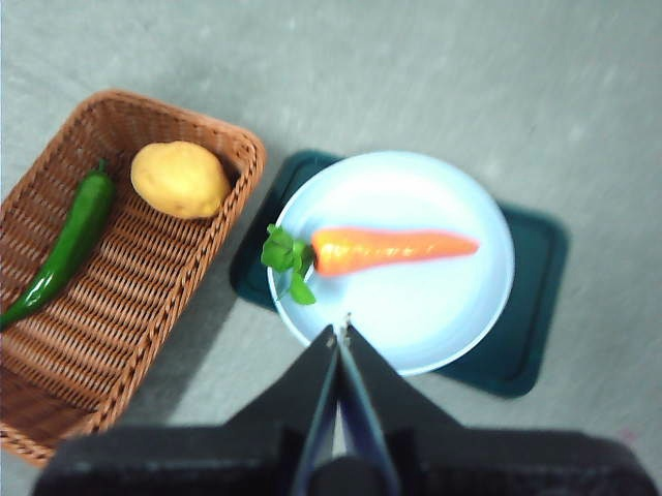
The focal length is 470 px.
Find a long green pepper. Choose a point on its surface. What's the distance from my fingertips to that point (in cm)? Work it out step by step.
Where the fingertips would meet: at (342, 358), depth ≈ 12.3 cm
Long green pepper: at (65, 249), depth ≈ 39.3 cm
Forward = object depth - fingertip depth = 39.3 - 12.3 = 27.0 cm
Right of the fingertips ≈ -23.0 cm
Down from the fingertips ≈ -2.7 cm
Total distance = sqrt(forward^2 + right^2 + down^2) = sqrt(27.0^2 + (-23.0)^2 + (-2.7)^2) = 35.6 cm
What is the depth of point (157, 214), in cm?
43.7
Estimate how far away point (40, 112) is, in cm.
51.9
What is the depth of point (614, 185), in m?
0.425
